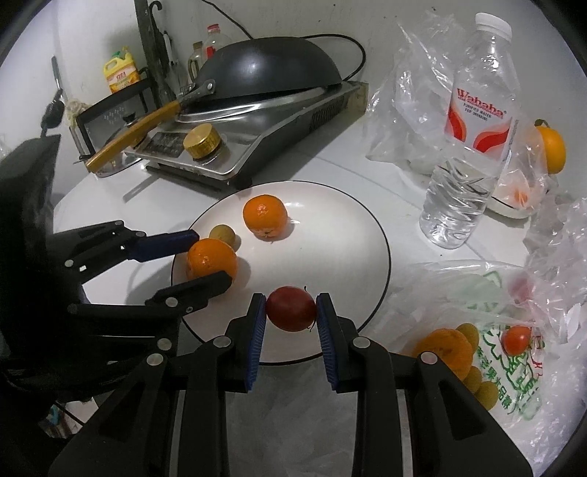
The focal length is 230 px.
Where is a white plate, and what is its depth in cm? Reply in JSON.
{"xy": [330, 238], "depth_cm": 20.4}
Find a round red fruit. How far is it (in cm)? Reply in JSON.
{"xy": [291, 308], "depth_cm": 11.2}
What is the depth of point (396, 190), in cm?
25.8
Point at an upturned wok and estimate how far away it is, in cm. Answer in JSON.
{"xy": [264, 77], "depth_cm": 27.9}
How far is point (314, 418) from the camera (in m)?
0.113
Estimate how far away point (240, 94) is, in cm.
28.6
